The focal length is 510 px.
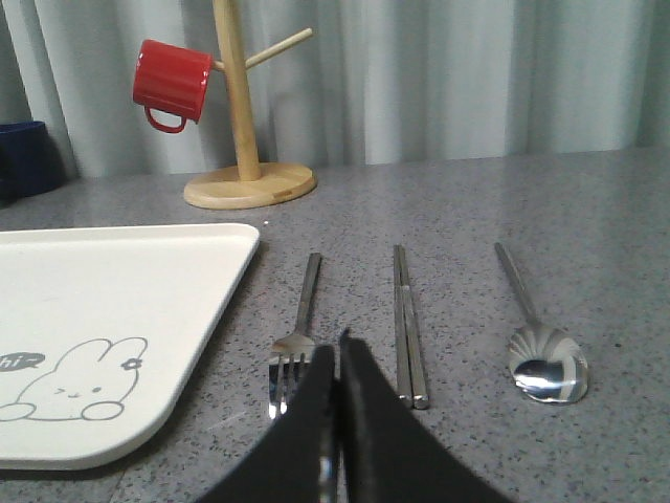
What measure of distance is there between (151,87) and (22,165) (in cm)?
22.6

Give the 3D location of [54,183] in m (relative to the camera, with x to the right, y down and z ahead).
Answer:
(-0.346, -0.069, 0.651)

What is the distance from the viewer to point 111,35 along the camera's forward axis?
0.643 m

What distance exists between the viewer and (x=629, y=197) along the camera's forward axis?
1.585 ft

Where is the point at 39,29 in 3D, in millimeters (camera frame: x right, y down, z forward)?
(-361, -258, 641)

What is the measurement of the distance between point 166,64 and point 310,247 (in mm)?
232

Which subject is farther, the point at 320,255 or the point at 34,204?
the point at 34,204

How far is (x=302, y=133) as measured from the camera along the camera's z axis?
2.134ft

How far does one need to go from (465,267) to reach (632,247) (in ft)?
0.421

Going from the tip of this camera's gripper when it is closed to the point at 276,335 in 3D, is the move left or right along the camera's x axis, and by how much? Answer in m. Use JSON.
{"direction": "left", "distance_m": 0.036}

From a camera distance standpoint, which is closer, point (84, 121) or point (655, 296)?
point (655, 296)

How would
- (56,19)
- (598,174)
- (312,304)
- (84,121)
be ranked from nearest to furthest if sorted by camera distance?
1. (312,304)
2. (598,174)
3. (56,19)
4. (84,121)

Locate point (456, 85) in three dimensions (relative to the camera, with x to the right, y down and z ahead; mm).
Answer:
(150, -184, 621)

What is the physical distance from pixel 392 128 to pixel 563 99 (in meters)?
0.206

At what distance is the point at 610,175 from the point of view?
54.7 cm

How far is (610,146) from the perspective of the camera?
634 mm

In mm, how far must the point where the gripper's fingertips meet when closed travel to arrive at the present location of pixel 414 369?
160

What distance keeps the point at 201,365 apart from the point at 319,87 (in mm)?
434

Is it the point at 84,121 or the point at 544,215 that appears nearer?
the point at 544,215

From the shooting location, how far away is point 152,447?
0.232 meters

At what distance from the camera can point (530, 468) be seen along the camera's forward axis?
20.8cm

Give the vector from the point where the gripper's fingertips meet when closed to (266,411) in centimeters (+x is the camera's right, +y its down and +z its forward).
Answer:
(-3.4, 5.1, 13.2)

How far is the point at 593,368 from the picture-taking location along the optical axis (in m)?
0.264

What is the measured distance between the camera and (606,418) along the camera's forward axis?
0.756 ft

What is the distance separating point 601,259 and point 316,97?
38.7 centimetres

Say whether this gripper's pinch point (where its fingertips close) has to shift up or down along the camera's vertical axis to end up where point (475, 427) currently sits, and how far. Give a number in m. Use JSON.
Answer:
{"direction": "down", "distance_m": 0.052}

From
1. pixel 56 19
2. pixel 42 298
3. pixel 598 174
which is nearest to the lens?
pixel 42 298
